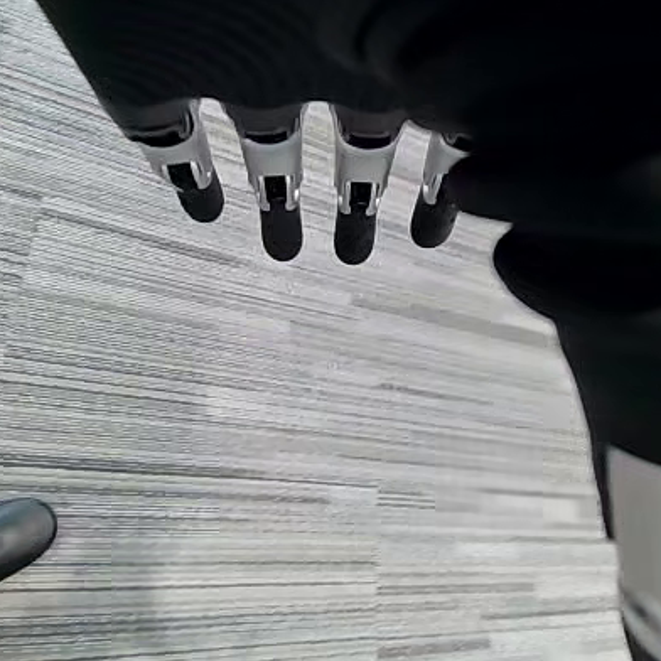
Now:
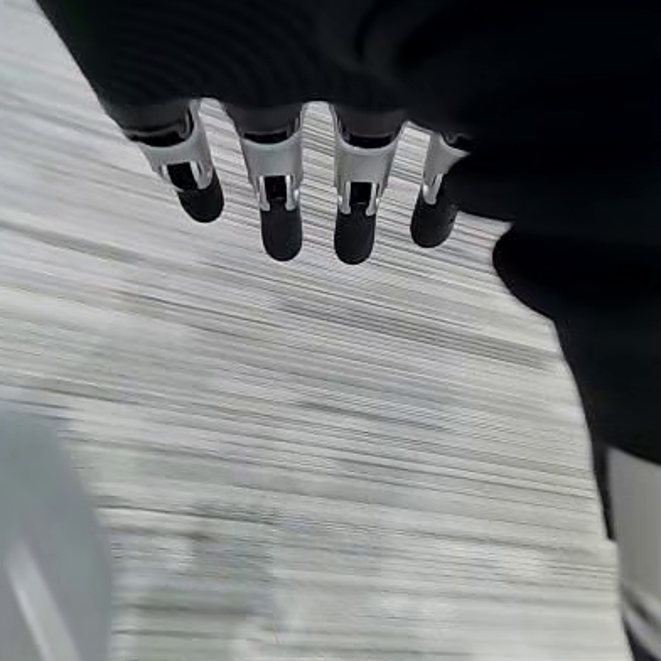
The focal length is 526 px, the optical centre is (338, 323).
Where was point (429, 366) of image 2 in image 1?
[494, 345]
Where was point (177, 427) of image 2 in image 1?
[319, 407]
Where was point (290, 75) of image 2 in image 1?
on the gripper
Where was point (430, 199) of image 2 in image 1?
on the gripper
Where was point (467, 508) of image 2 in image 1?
[532, 457]
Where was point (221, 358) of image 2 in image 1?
[344, 348]
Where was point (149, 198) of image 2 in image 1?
hidden
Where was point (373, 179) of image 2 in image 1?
on the gripper
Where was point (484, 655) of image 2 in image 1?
[553, 570]
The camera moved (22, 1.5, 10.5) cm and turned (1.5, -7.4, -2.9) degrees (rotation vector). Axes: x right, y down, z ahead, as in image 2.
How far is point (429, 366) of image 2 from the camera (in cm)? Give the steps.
In image 1: (494, 345)
Lens distortion: small
Corrected for the turn = (494, 345) rotated by (-1.5, 7.4, 2.9) degrees = (570, 370)
Disparity in x = 570 - 429 = 141 px
Pixels from centre = 570 - 338 = 232 px
Depth = (focal length · move right - pixels from centre · move ahead) / disparity = (526 · 22 - 232 · 10.5) / 141 = (11572 - 2436) / 141 = 9136 / 141 = 64.8 cm
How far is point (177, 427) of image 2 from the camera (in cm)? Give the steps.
In image 1: (319, 407)
Lens distortion: small
Corrected for the turn = (319, 407) rotated by (-1.5, 7.4, 2.9) degrees = (383, 422)
Disparity in x = 383 - 177 = 206 px
Pixels from centre = 383 - 338 = 45 px
Depth = (focal length · move right - pixels from centre · move ahead) / disparity = (526 · 22 - 45 · 10.5) / 206 = (11572 - 472.5) / 206 = 11099.5 / 206 = 53.9 cm
